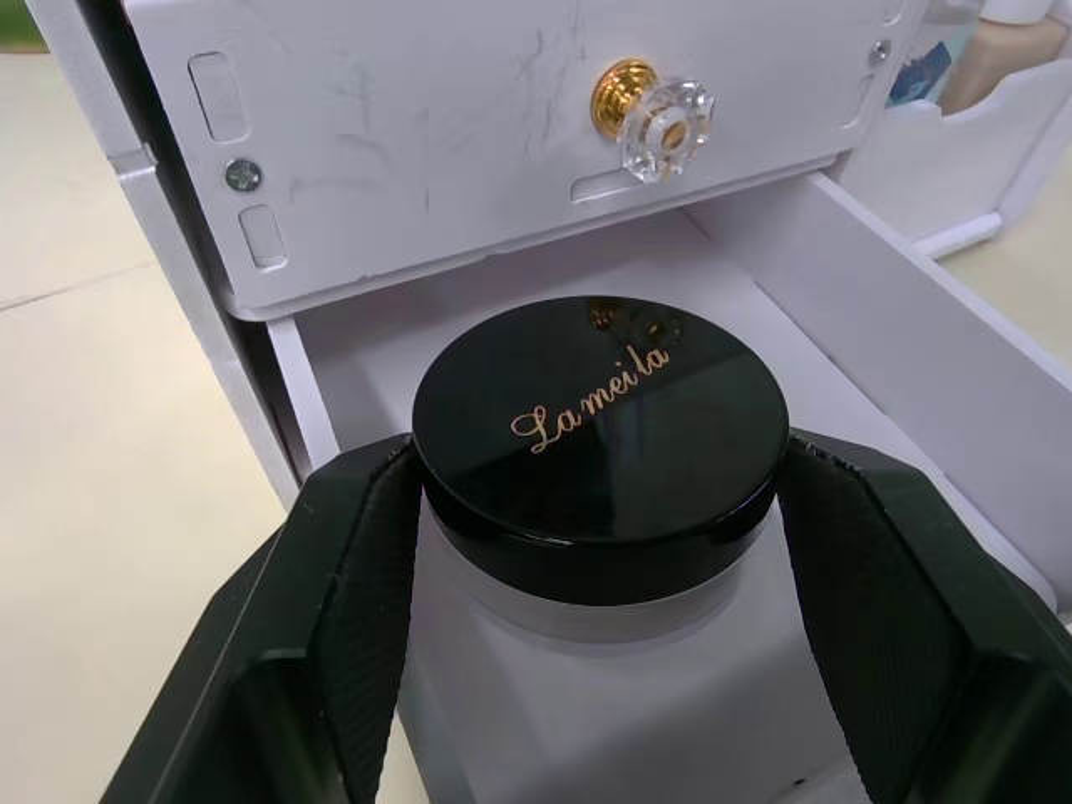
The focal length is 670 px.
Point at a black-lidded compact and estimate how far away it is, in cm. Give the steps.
Location: (600, 436)
Opposite edges: (421, 452), (783, 452)
Apparent size = 783 - 421 = 362 px
Physical size ≈ 4.7 cm
Depth = focal length * physical size / apparent size = 670 * 4.7 / 362 = 8.7 cm
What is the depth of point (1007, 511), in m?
0.137
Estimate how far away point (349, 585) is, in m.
0.062
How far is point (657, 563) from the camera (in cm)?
7.9
